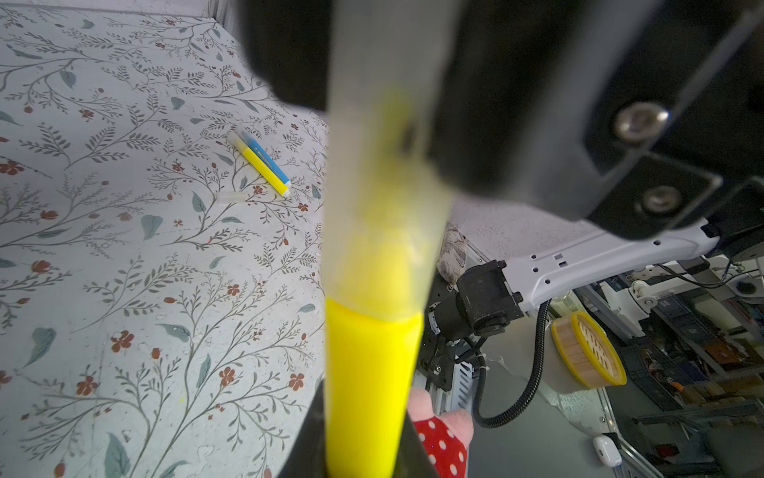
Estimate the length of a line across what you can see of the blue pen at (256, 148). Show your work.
Real size ~ 13.4 cm
Opposite edges: (237, 127), (290, 186)
Apparent size = sqrt((290 - 237)**2 + (186 - 127)**2) = 79 px
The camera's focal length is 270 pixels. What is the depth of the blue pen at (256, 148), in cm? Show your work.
Depth = focal length * real size / apparent size = 270 * 13.4 / 79 = 45.8 cm
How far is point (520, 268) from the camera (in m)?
0.363
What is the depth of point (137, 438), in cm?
20.8
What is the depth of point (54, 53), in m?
0.336
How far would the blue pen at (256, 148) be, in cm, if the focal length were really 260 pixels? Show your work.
Depth = focal length * real size / apparent size = 260 * 13.4 / 79 = 44.1 cm
